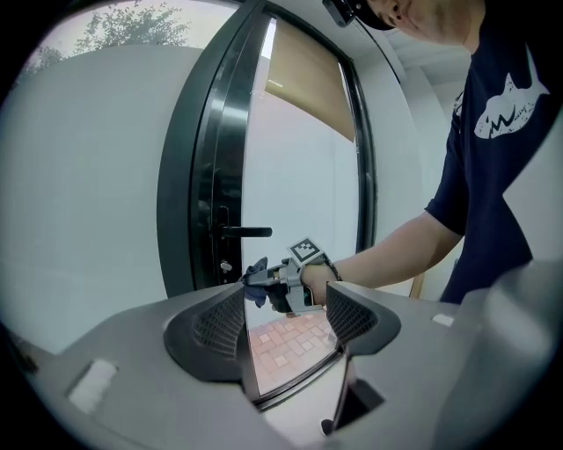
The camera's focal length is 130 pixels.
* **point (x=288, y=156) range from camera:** 17.2 inches
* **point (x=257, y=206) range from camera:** 15.2 inches
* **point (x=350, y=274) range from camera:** 9.6 inches
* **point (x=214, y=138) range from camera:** 10.3 inches
